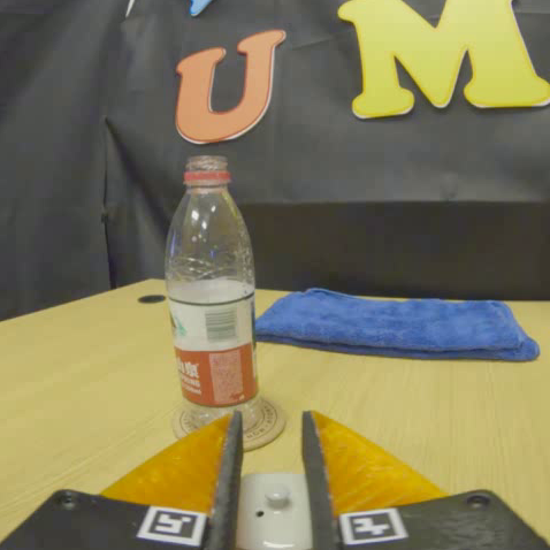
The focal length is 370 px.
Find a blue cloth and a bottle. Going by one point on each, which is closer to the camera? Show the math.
Blue cloth: pixel (425, 328), depth: about 40.3 cm
Bottle: pixel (209, 247), depth: about 21.8 cm
Compare the depths: 21.8 < 40.3
Closer to the camera: bottle
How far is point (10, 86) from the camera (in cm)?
79.8
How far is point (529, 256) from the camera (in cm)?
49.3
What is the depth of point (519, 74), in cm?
44.3
